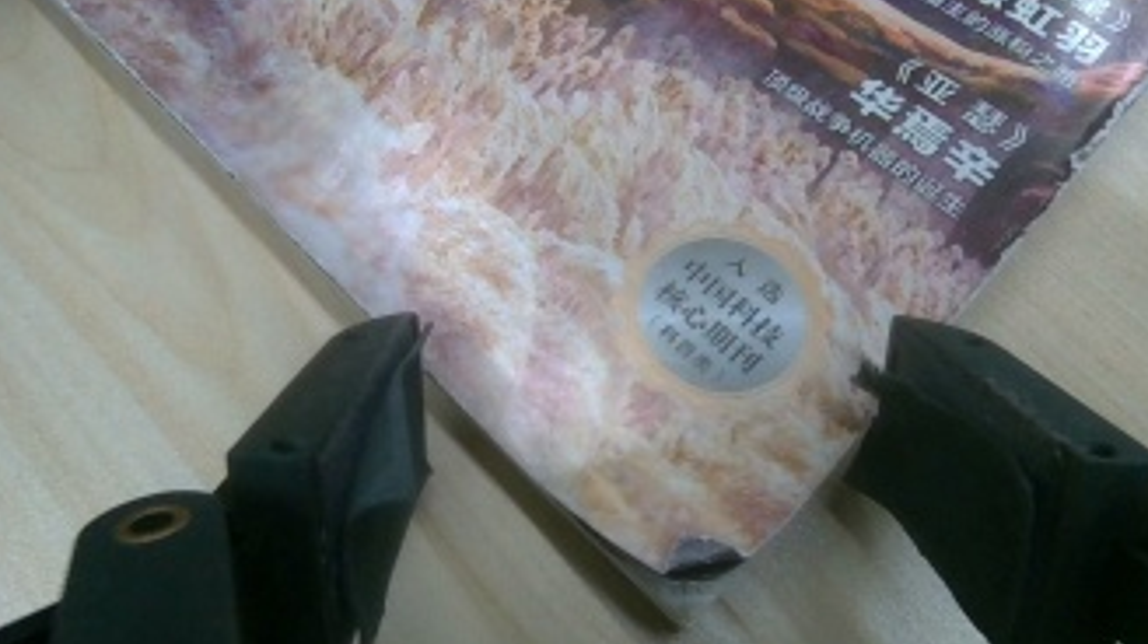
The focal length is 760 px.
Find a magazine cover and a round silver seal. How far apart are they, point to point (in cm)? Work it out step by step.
Magazine cover: at (659, 131), depth: about 10.6 cm
Round silver seal: at (722, 302), depth: about 9.6 cm
Offset across the image: about 2.5 cm
Depth offset = 10.6 - 9.6 = 1.0 cm
Distance = sqrt(offset across the image^2 + depth offset^2) = sqrt(2.5^2 + 1.0^2) = 2.7 cm
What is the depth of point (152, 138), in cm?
12.8
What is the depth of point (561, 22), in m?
0.115
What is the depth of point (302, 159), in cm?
10.7
